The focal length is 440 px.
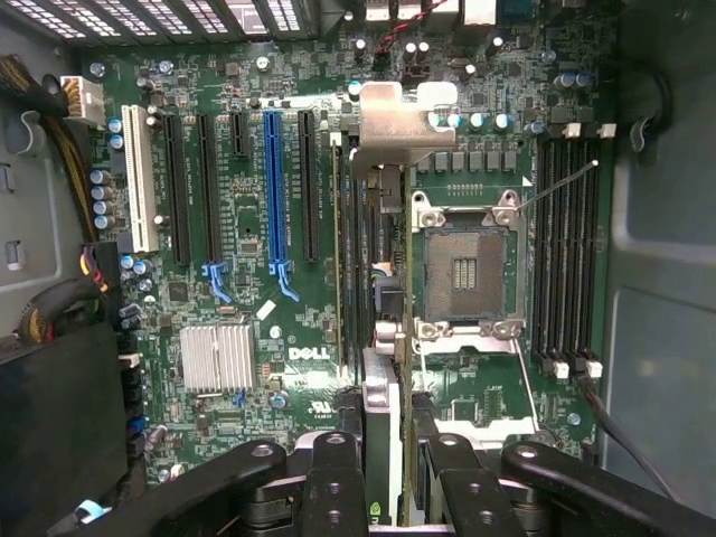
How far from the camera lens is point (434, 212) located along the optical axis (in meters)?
0.268

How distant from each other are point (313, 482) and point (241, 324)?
0.680 ft

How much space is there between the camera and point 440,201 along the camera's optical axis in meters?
0.271

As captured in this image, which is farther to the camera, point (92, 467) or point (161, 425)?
point (161, 425)

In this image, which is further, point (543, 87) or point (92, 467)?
point (543, 87)

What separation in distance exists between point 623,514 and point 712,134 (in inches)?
7.70

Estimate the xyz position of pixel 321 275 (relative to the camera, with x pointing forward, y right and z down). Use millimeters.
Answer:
(278, -22, 1)

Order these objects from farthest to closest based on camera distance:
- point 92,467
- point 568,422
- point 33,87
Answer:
point 568,422, point 92,467, point 33,87

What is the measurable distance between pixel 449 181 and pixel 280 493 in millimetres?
216

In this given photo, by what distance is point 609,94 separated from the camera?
26.2 cm

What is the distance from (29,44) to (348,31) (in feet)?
0.568

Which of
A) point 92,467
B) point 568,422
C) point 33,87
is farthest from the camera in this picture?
point 568,422

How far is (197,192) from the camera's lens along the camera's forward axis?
0.272 meters

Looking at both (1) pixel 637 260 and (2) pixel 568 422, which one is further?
(2) pixel 568 422

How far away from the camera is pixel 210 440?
0.292 metres

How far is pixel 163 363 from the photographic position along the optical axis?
0.286 meters

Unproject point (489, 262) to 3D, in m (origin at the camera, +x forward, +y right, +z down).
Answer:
(0.274, 0.083, -0.007)

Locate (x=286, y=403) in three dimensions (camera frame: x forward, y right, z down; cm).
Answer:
(28.8, -4.6, 8.5)

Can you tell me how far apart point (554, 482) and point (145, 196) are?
25.6 cm

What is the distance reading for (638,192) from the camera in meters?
0.252

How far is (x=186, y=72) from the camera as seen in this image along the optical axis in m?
0.263

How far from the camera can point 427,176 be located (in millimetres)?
269

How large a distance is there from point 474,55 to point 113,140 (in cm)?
22.1
